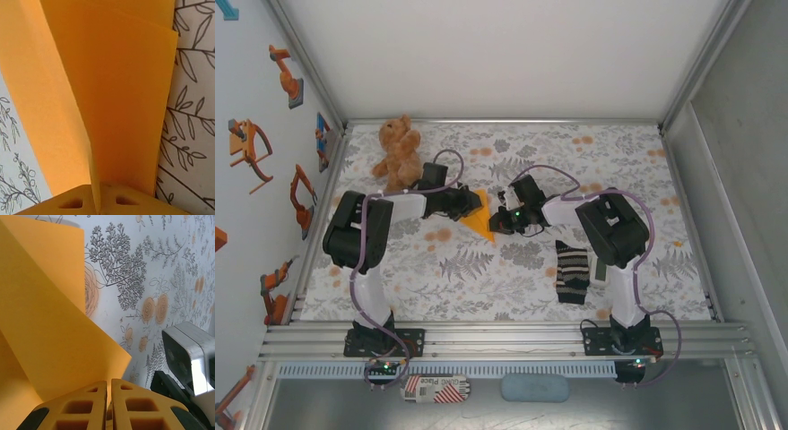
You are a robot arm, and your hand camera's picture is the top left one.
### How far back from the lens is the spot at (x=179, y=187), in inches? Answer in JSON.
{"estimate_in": 3.2}

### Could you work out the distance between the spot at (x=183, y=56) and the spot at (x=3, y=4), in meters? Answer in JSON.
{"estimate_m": 0.068}

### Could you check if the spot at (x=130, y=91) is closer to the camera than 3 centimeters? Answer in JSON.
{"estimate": false}

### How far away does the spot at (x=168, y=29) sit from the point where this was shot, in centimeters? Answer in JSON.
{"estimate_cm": 7.1}

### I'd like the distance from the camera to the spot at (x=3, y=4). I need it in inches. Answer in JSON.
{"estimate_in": 4.5}

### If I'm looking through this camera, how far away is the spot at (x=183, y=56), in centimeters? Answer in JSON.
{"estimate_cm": 7.2}

